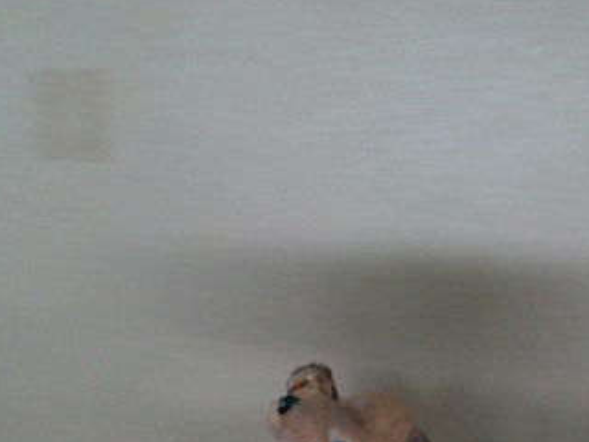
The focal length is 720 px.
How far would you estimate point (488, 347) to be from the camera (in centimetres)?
22.0

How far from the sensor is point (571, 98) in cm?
21.1

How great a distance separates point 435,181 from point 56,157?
0.12 m

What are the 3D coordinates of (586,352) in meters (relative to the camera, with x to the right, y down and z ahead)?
(0.092, 0.042, 0.213)

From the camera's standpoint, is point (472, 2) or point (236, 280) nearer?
point (472, 2)

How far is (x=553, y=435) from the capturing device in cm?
21.7

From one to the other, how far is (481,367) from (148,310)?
11.0 centimetres

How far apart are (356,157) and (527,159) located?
5.3 centimetres

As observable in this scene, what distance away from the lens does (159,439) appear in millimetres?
245

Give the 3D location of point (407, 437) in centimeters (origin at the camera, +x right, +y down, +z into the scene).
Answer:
(2.2, 4.2, 13.5)

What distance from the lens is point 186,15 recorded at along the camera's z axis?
23.5 centimetres

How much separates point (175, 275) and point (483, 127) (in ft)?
0.36

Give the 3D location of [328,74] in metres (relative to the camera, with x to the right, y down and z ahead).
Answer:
(0.011, -0.045, 0.227)

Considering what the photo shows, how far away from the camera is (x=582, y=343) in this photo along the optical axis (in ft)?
0.70

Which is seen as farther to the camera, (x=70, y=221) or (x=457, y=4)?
(x=70, y=221)

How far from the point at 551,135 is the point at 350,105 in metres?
0.06

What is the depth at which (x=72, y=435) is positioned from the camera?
251mm

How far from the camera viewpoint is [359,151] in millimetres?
226

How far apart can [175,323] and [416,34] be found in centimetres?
12.1

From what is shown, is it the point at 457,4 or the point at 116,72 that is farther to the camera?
the point at 116,72

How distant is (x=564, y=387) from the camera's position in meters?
0.21
